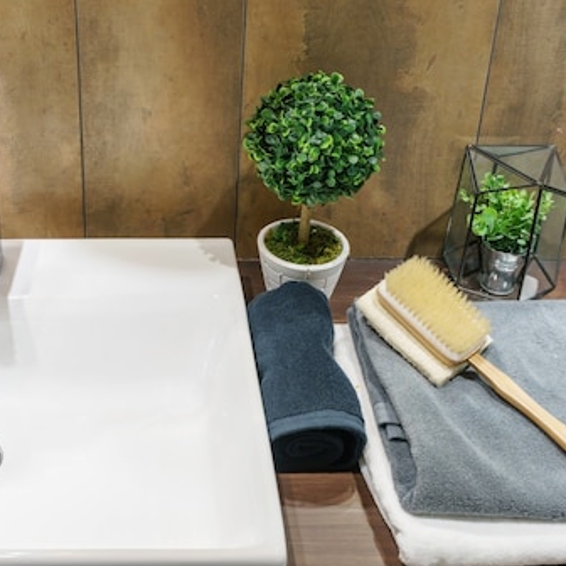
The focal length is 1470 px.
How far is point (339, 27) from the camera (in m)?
1.763
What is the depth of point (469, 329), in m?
1.640
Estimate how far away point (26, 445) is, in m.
1.730
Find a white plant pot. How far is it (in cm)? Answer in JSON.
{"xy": [300, 272], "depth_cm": 176.2}
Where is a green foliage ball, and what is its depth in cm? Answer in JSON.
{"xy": [315, 138], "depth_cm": 164.1}
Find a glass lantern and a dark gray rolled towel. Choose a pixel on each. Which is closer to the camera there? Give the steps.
Glass lantern: at (507, 221), depth: about 178.4 cm
Dark gray rolled towel: at (304, 383), depth: about 159.9 cm
Comparison: 159.9 < 178.4
Answer: dark gray rolled towel
